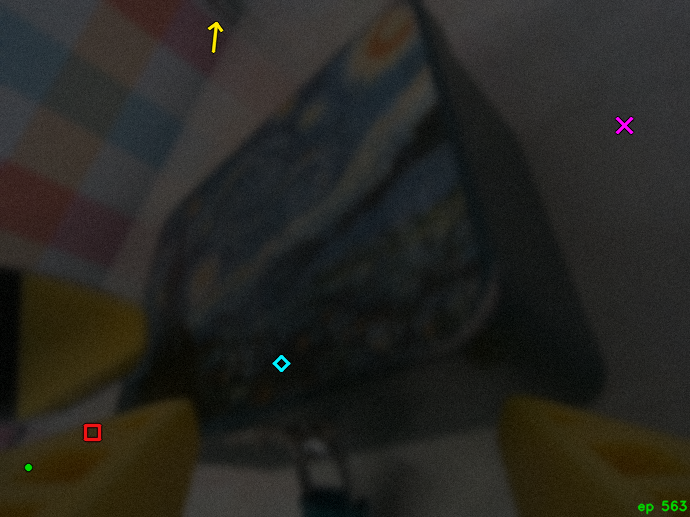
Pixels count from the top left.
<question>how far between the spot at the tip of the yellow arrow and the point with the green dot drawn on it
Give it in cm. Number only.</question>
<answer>77.8</answer>
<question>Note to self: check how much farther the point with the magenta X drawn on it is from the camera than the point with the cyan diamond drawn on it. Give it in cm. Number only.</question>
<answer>3.8</answer>
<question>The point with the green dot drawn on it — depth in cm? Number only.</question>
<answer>6.5</answer>
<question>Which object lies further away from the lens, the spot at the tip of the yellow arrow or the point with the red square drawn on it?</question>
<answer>spot at the tip of the yellow arrow</answer>
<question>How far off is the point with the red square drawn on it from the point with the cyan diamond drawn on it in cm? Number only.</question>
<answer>4.7</answer>
